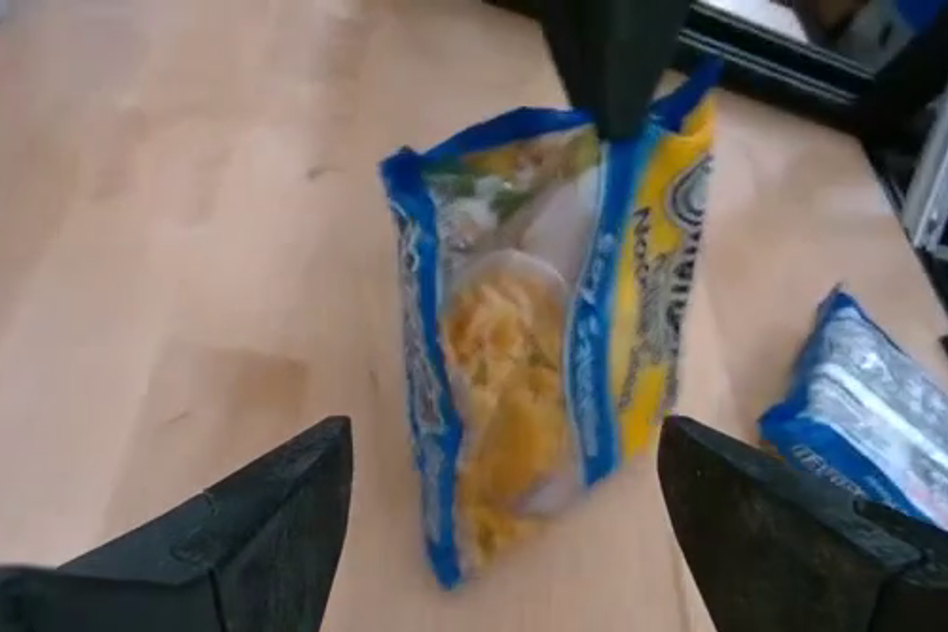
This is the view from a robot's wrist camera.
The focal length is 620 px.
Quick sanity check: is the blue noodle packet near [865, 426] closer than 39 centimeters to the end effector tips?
yes
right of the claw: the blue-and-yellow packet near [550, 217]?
yes
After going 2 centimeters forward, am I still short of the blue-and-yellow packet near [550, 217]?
yes
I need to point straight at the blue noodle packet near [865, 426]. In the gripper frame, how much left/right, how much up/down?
15.6 centimeters right; 5.9 centimeters down
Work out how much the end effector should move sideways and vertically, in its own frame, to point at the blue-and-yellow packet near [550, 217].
1.1 centimeters right; 3.5 centimeters up
